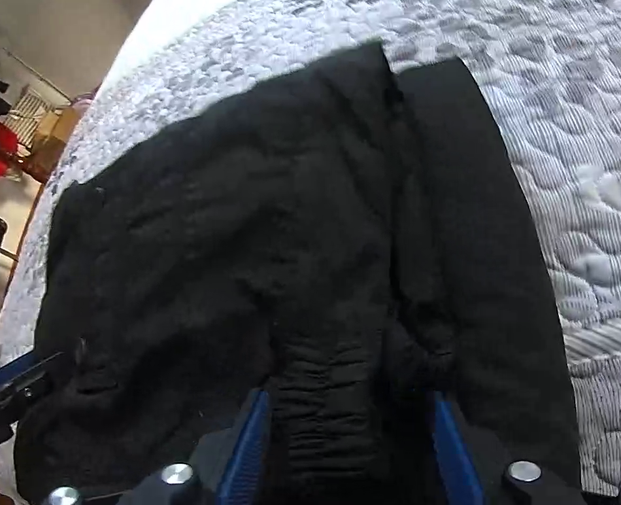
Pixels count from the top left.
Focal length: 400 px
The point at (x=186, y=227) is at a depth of 155 mm.
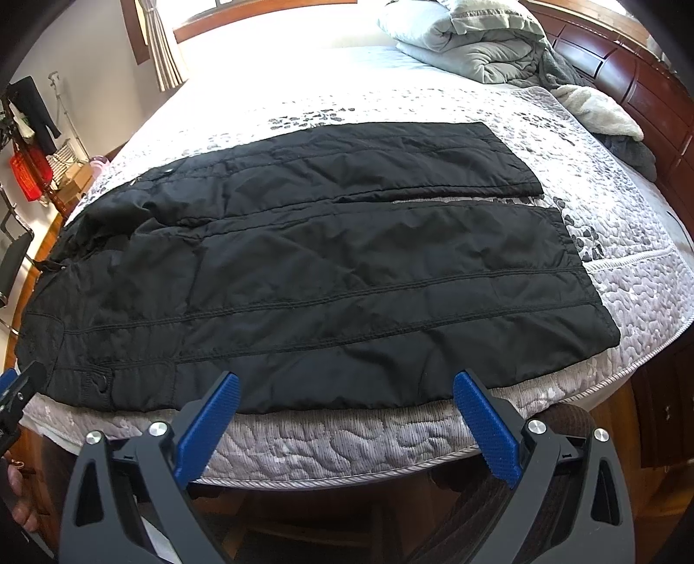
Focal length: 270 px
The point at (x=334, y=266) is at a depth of 231 mm.
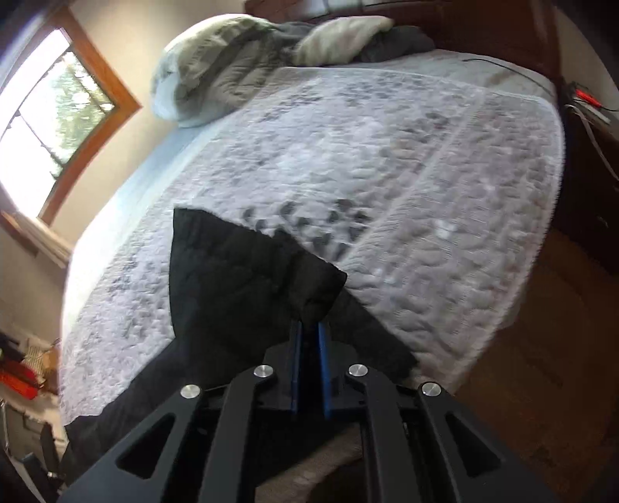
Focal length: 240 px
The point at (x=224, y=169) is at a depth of 413 mm.
